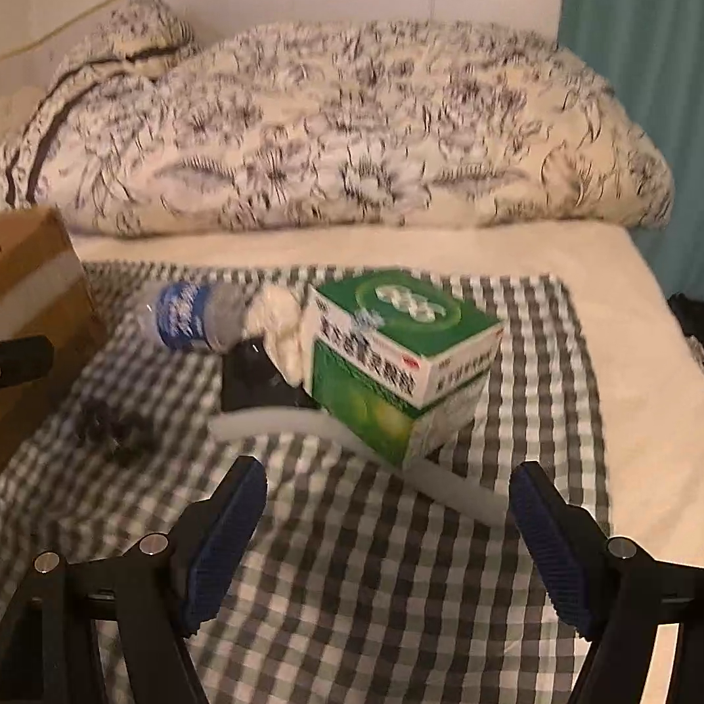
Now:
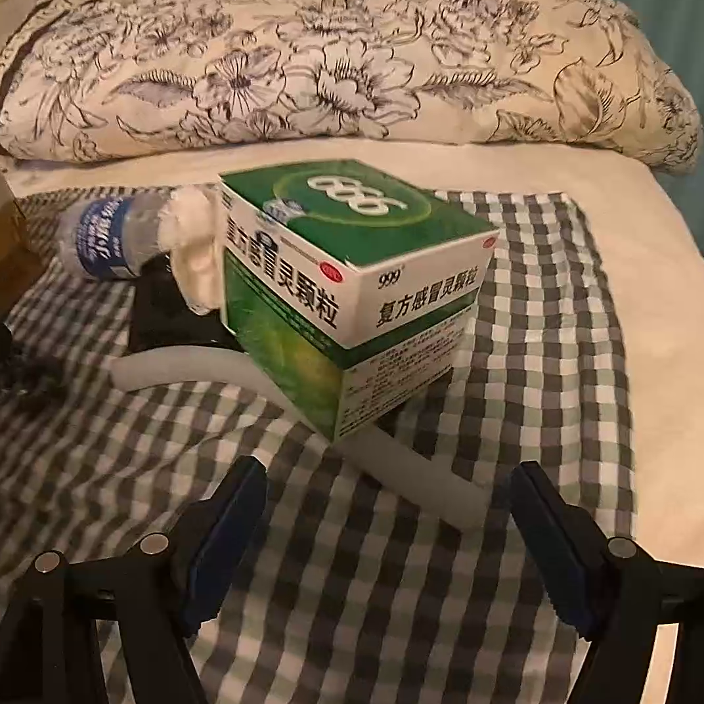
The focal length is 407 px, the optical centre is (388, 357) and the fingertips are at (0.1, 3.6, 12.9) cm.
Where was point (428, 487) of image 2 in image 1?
[465, 498]
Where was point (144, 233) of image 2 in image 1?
[226, 317]
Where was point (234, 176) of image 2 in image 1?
[325, 288]
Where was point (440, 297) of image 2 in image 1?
[470, 371]
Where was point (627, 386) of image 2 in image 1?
[601, 421]
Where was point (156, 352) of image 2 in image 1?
[248, 411]
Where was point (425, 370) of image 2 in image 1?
[458, 419]
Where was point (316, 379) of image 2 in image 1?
[394, 428]
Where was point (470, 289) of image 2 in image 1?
[487, 363]
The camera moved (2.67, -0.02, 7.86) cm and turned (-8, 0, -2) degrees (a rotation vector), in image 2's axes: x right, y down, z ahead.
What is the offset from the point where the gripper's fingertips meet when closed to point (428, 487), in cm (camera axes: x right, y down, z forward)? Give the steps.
In image 1: (465, 498)
Lens distortion: too large to triangulate
Estimated depth ≈ 16.0 cm
Right of the camera ≈ 1.6 cm
Down from the camera ≈ 5.3 cm
From the fingertips = (right, down, depth) - fingertips = (1.6, 5.3, 16.0) - (0.1, 3.6, 12.9) = (1.5, 1.7, 3.1) cm
Between the fingers? no
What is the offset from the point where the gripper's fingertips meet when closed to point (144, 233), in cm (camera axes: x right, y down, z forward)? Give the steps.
In image 1: (226, 317)
Lens distortion: too large to triangulate
Estimated depth ≈ 22.1 cm
Right of the camera ≈ -15.9 cm
Down from the camera ≈ -8.1 cm
From the fingertips = (right, down, depth) - fingertips = (-15.9, -8.1, 22.1) - (0.1, 3.6, 12.9) = (-16.0, -11.7, 9.2) cm
Between the fingers? no
